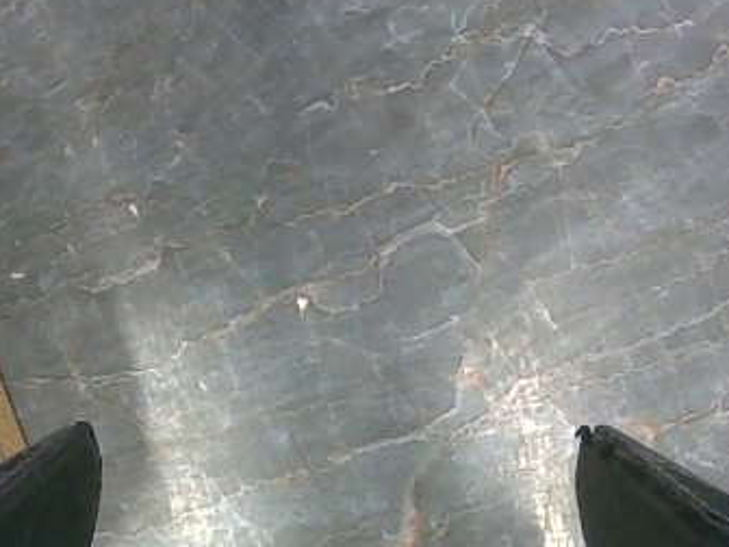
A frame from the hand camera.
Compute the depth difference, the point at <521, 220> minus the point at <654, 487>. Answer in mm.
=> Behind the point at <654, 487>, at a greater camera distance, sits the point at <521, 220>, by 230 millimeters.
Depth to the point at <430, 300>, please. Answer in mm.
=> The depth of the point at <430, 300> is 345 millimeters.
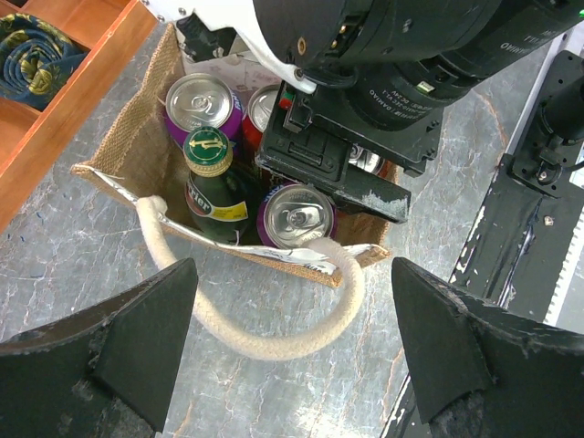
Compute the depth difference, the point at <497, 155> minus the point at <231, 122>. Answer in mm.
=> Behind the point at <231, 122>, at a greater camera distance, sits the point at <497, 155>, by 144 millimeters.
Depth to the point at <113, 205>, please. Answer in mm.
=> The depth of the point at <113, 205> is 376 millimeters.
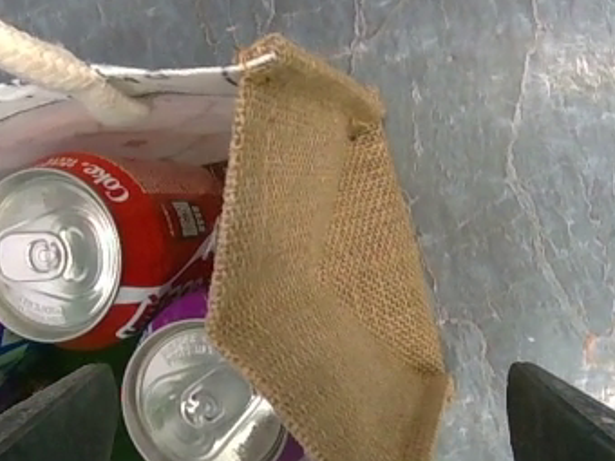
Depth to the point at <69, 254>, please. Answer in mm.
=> The depth of the point at <69, 254> is 216 millimeters.
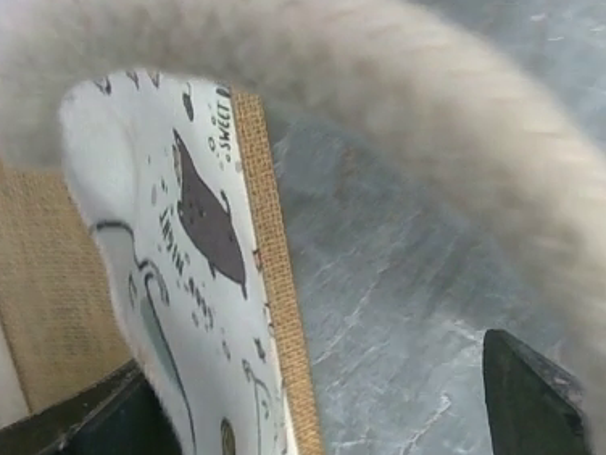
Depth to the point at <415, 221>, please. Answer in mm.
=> The depth of the point at <415, 221> is 252 millimeters.
